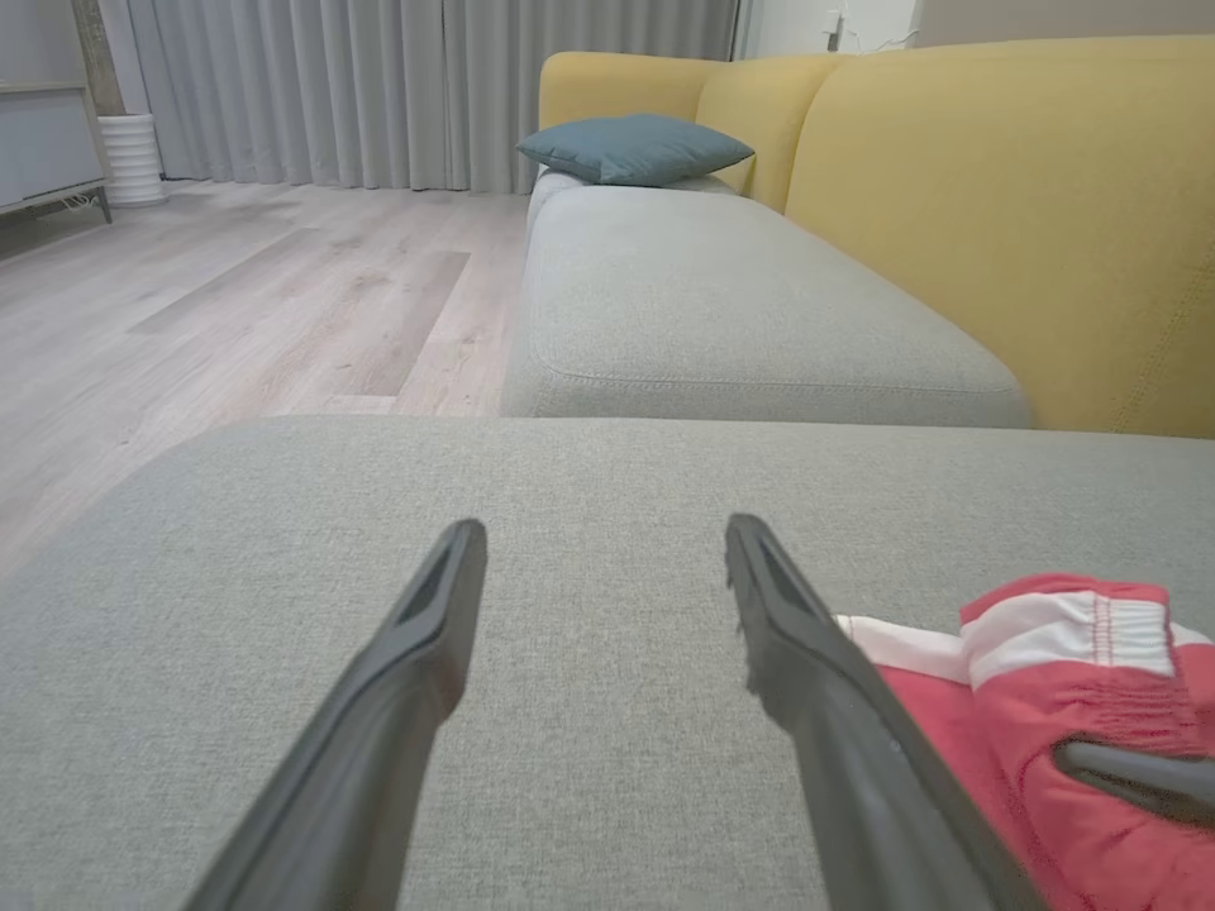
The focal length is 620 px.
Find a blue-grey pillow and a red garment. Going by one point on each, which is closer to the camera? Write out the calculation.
Blue-grey pillow: at (644, 149), depth: about 153.7 cm
Red garment: at (1072, 662), depth: about 17.3 cm
Comparison: 17.3 < 153.7
Answer: red garment
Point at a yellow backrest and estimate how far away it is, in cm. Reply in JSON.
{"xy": [1128, 198], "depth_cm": 58.1}
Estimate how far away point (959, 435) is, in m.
0.44
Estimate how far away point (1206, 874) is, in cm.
13.2
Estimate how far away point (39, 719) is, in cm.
22.1
